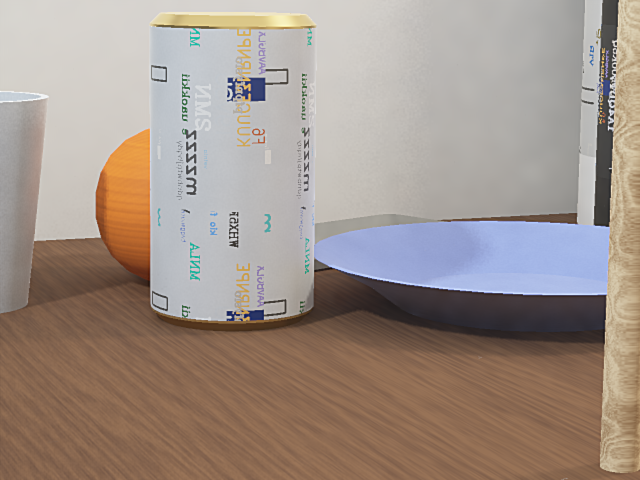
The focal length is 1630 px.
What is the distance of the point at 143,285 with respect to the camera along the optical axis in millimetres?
728

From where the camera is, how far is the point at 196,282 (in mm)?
632

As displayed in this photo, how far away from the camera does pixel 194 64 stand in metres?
0.619

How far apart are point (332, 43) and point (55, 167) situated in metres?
0.167

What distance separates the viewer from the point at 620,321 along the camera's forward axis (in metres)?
0.455

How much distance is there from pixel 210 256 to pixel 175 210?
2.3 centimetres

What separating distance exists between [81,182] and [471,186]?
9.01 inches

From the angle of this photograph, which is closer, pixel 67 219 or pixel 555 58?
pixel 67 219

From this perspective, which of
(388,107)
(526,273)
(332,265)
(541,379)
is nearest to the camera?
(541,379)

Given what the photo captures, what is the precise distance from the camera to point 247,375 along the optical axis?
0.568 meters

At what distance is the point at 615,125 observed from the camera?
450 millimetres

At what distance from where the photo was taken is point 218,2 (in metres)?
0.863

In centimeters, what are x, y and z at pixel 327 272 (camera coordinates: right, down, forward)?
(0.4, 1.5, 76.5)

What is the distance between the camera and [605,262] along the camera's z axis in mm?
743

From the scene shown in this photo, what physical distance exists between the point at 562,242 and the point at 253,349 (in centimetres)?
21.2

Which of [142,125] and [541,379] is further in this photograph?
[142,125]

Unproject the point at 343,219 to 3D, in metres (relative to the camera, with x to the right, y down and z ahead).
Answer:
(0.013, -0.011, 0.910)
